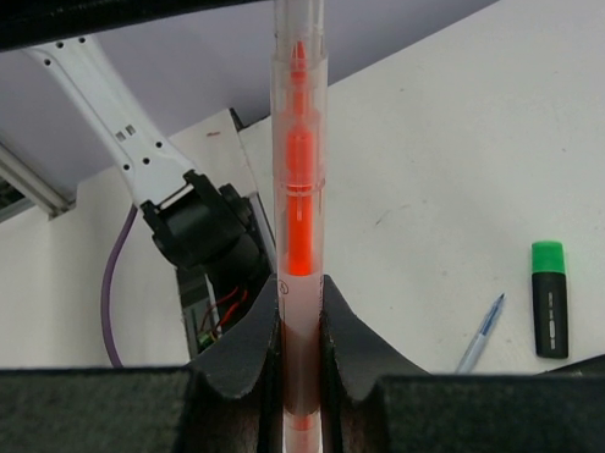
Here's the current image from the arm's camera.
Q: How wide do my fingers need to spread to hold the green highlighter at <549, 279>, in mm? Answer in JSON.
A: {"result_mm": 26}
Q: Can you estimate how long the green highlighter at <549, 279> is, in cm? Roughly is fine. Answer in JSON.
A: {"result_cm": 10}
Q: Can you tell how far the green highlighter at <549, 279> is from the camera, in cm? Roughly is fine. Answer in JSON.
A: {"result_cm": 41}
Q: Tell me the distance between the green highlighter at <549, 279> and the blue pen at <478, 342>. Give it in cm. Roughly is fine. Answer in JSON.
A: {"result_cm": 8}
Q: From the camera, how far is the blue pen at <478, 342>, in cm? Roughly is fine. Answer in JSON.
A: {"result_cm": 41}
